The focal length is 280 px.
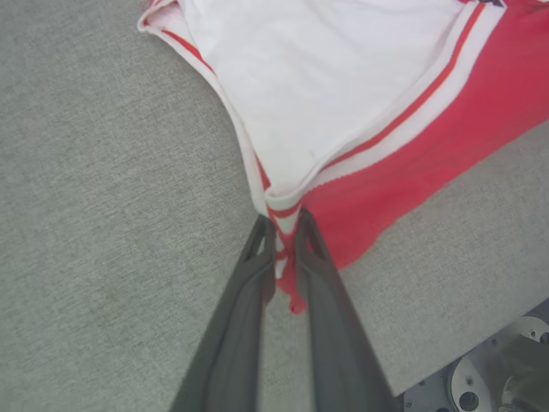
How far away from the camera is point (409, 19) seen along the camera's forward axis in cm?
15.2

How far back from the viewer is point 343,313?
0.063 m

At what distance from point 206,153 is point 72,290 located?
103mm

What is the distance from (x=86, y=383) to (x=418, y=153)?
0.731 feet

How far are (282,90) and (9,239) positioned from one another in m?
0.169

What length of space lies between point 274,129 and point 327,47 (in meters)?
0.056

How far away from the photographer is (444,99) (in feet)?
0.474

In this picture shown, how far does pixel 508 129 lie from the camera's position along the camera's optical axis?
0.518 feet

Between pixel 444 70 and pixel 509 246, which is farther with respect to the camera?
pixel 509 246

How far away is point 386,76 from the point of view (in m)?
0.150

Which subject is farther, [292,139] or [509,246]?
[509,246]

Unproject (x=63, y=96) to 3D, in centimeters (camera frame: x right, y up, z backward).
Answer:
(-11.9, 6.2, -16.0)

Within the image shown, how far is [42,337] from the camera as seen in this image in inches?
6.12

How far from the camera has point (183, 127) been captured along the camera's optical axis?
0.518 ft

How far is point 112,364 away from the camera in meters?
0.157

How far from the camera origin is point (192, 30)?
15.3cm

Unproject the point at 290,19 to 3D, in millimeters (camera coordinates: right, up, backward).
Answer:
(9, 103, -149)

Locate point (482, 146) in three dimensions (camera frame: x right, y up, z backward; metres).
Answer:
(0.128, 0.037, -0.158)

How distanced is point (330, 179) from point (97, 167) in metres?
0.127

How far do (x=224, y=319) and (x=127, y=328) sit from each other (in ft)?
0.396
